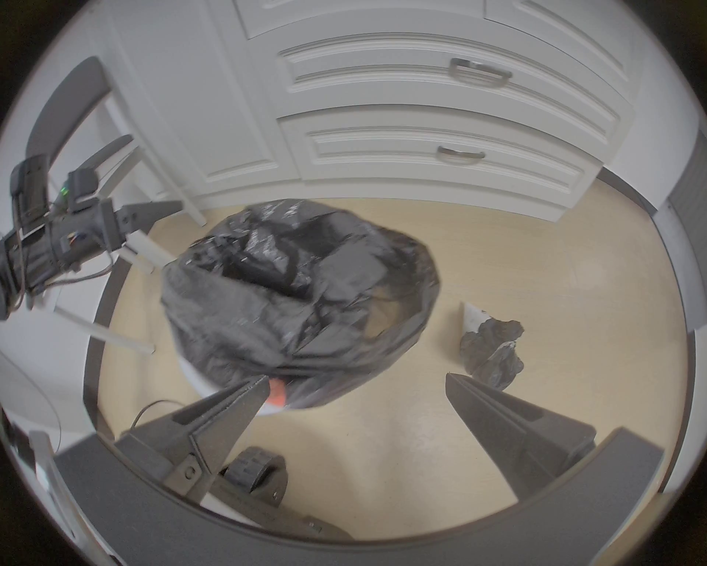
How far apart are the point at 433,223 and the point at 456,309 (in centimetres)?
23.1

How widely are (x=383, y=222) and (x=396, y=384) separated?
0.379 meters

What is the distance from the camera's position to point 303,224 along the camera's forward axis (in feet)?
0.660

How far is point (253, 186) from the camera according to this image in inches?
20.58

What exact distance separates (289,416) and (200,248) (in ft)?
1.089

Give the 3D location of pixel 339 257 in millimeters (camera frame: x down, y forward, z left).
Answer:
(-22, 161, 11)

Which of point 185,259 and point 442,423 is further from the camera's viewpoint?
point 442,423

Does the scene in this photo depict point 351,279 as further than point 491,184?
No

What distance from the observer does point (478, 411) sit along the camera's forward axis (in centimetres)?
6.0

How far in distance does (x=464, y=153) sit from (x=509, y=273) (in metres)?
0.292

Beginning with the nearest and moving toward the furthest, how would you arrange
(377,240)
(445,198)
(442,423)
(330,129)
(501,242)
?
1. (377,240)
2. (442,423)
3. (330,129)
4. (501,242)
5. (445,198)

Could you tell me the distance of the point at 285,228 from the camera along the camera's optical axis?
0.694 feet

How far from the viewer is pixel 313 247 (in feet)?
0.719

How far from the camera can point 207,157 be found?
1.343 feet

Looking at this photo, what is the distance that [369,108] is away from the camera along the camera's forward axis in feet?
0.943

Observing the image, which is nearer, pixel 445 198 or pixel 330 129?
pixel 330 129

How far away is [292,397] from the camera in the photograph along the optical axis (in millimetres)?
120

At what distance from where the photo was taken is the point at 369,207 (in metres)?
0.513

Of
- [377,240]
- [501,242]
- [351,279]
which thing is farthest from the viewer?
[501,242]

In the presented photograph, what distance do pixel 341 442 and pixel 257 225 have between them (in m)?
0.382

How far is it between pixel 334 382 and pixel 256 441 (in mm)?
360

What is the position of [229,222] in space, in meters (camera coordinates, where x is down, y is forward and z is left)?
(-0.078, 0.210, 0.156)

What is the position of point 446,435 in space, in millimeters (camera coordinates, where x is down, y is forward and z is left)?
(275, 268, -169)
